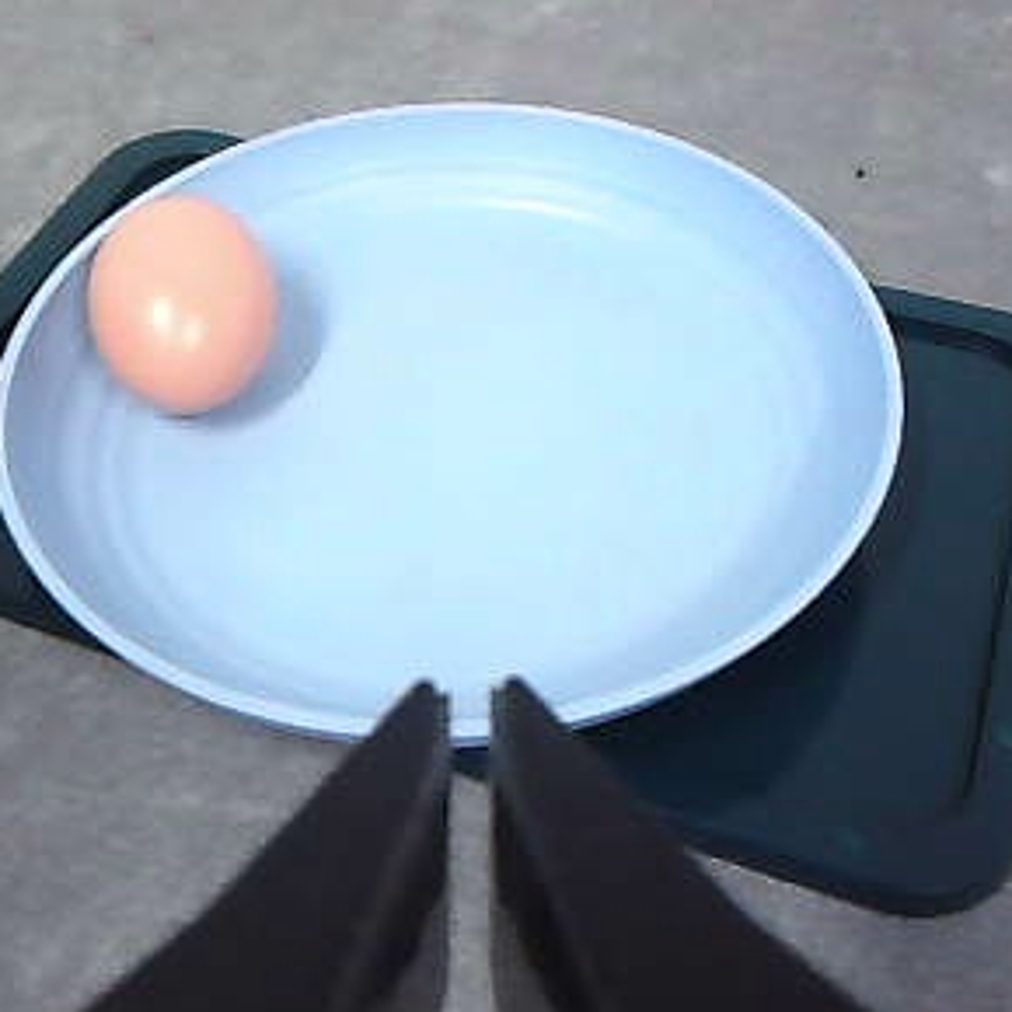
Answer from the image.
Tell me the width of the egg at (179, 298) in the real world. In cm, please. I'd estimate 4.2 cm.
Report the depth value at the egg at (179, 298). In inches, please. The camera is 13.8 in from the egg at (179, 298).
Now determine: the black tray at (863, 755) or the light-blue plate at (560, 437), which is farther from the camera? Farther: the light-blue plate
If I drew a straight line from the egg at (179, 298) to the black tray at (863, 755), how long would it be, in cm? The distance is about 17.3 cm.
